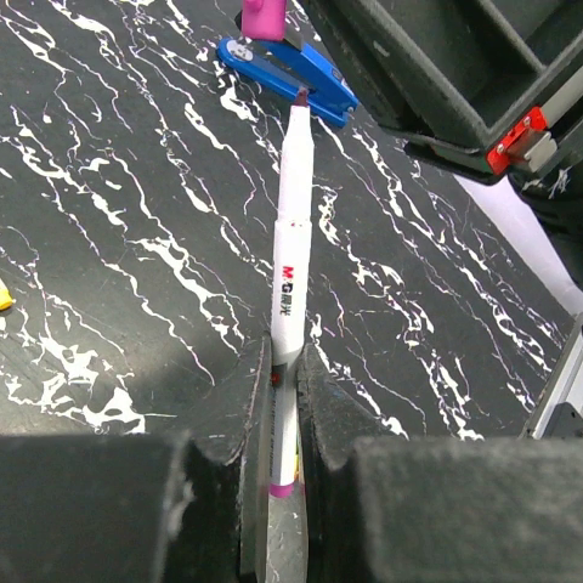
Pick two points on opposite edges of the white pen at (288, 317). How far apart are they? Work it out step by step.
Real size ~ 12.7 cm
Endpoints: (278, 496), (301, 90)
Size in pixels = sqrt((301 - 278)**2 + (496 - 90)**2) = 407 px
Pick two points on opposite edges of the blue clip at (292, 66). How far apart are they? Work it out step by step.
Real size ~ 5.4 cm
Endpoints: (278, 92), (306, 42)
Size in pixels = sqrt((306 - 278)**2 + (92 - 42)**2) = 57 px
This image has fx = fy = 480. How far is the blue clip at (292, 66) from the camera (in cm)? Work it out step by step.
Depth = focal length * real size / size in pixels = 480 * 5.4 / 57 = 45.5 cm
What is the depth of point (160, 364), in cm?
30.7
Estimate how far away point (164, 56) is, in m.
0.43
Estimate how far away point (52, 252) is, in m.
0.30
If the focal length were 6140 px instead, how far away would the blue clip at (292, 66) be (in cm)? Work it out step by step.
Depth = focal length * real size / size in pixels = 6140 * 5.4 / 57 = 581.7 cm
